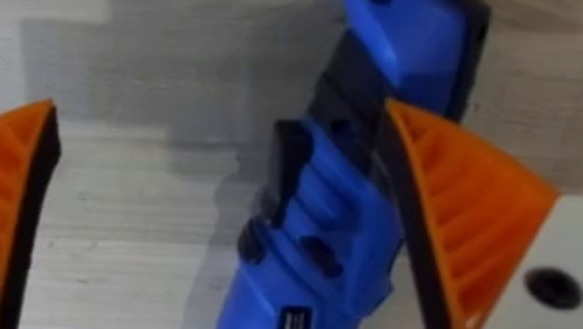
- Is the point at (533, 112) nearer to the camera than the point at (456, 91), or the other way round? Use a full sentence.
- In the depth comparison of the point at (456, 91) and the point at (533, 112), the closer one is the point at (456, 91).
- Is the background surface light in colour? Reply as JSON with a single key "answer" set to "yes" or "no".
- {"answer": "yes"}
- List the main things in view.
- Blue and black tool-like object, orange and black gripper fingers, pale wood-grain surface
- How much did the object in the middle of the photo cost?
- Can't tell from the photo
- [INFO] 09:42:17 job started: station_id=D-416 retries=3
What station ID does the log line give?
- D-416
